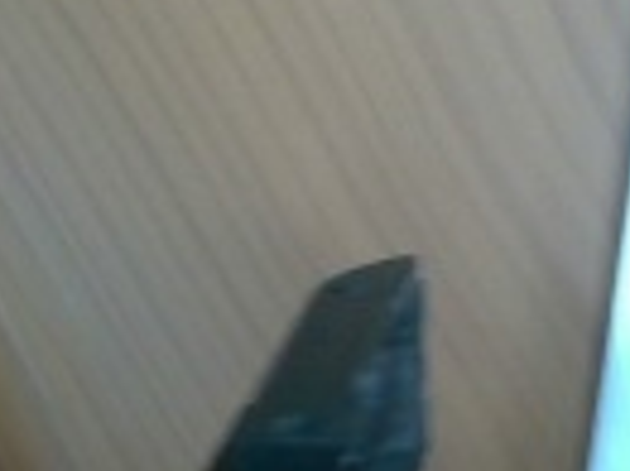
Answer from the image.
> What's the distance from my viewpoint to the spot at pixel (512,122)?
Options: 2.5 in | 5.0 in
5.0 in
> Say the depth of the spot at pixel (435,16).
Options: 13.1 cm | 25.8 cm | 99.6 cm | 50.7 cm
13.1 cm
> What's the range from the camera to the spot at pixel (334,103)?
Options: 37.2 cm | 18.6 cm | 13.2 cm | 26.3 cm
13.2 cm
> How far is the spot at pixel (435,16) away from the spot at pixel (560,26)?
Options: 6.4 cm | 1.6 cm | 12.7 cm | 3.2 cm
1.6 cm
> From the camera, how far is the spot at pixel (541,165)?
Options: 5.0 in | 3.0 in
5.0 in
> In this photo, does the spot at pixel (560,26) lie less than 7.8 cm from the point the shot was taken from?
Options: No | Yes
No
